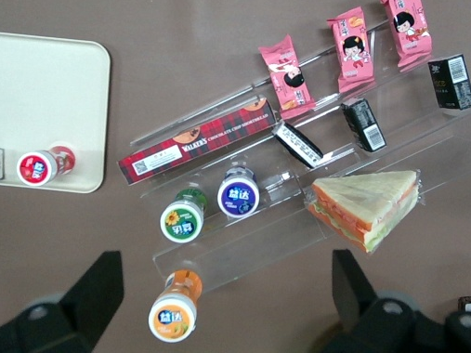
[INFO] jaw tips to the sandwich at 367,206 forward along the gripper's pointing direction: 25 centimetres
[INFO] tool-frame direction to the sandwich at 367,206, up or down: down
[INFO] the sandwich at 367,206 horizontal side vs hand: right
